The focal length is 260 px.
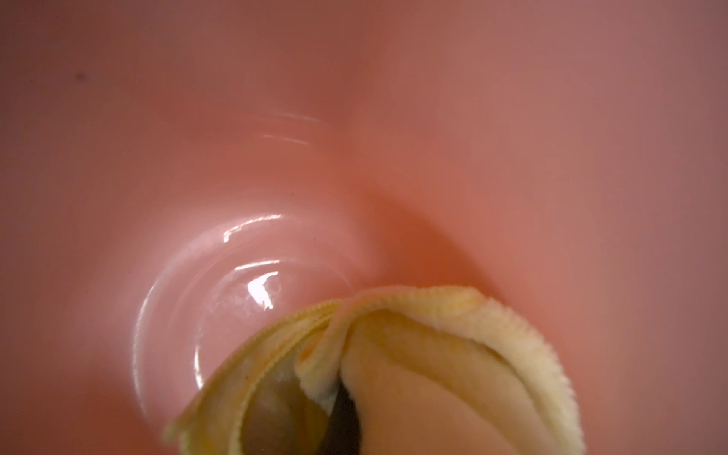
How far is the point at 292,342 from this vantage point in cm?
9.2
